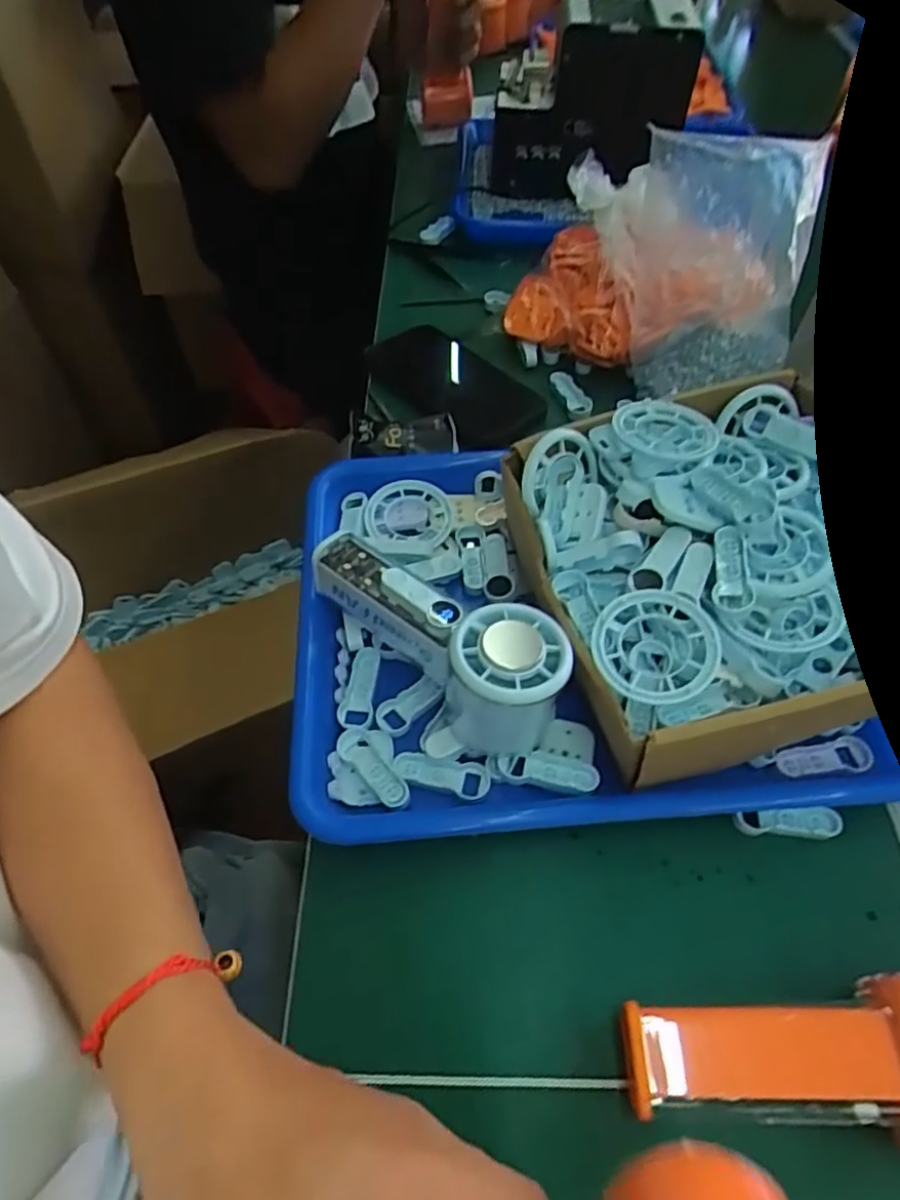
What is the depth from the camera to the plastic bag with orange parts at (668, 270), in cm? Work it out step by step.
Edges: (511, 297), (795, 297)
Actual size parallel to the image plane ≈ 20.5 cm
Apparent size = 795 - 511 = 284 px
Focal length ≈ 670 px
Distance from the camera = focal length × actual size / apparent size = 670 × 20.5 / 284 = 48.4 cm
